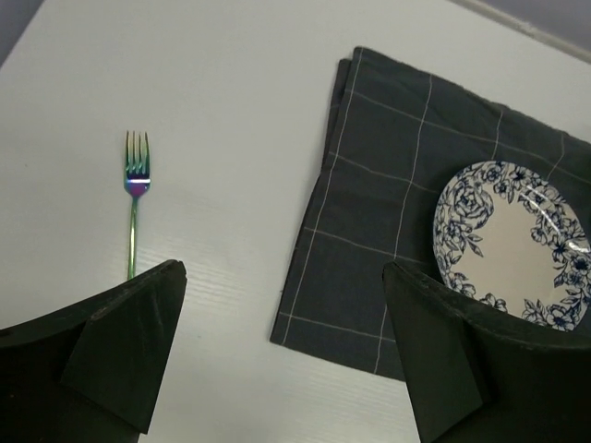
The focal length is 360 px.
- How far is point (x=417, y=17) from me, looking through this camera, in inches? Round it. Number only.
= 20
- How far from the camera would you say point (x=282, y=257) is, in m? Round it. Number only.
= 0.36
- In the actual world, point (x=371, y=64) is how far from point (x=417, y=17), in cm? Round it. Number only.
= 13
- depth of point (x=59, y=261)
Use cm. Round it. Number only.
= 31
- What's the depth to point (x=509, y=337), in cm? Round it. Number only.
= 7
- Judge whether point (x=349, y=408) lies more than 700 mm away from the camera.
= no
